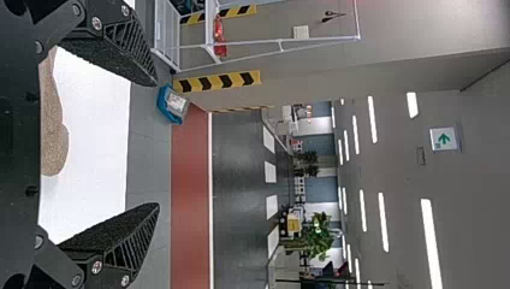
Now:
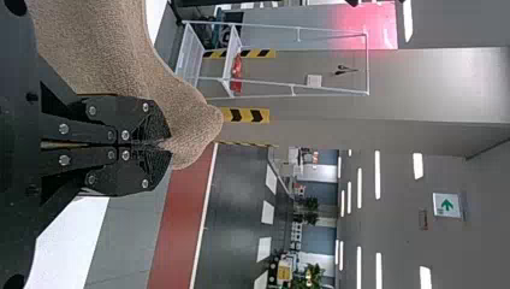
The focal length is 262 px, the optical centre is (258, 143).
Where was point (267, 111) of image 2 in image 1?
[257, 72]
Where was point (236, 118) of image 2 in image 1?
[226, 84]
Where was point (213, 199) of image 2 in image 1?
[216, 168]
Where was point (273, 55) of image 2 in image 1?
[254, 11]
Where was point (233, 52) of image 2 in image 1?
[212, 14]
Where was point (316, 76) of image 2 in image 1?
[303, 27]
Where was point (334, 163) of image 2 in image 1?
[328, 114]
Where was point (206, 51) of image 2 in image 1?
[182, 16]
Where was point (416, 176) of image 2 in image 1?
[411, 115]
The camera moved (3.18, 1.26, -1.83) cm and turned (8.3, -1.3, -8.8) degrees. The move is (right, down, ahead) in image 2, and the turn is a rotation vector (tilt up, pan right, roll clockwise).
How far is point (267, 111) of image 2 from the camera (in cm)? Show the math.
Match in image 1: (257, 72)
Lens distortion: small
Without the rotation = (257, 72) rotated by (-8.3, 1.3, 8.8) degrees = (271, 112)
Shift in x = 271 − 267 = 4 px, too small to triangulate
Depth by eye ≈ 225.3 cm
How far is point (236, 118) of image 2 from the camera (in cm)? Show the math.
Match in image 1: (226, 84)
Lens distortion: small
Without the rotation = (226, 84) rotated by (-8.3, 1.3, 8.8) degrees = (239, 119)
Shift in x = 239 − 236 = 3 px, too small to triangulate
Depth by eye ≈ 233.7 cm
